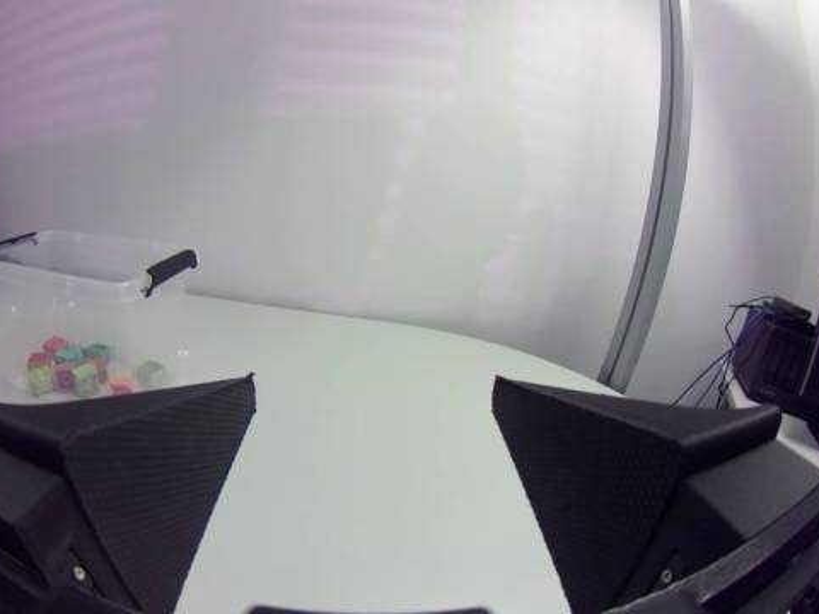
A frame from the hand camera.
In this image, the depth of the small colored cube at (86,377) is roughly 321 millimetres.
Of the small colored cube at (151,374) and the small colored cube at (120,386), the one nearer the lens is the small colored cube at (120,386).
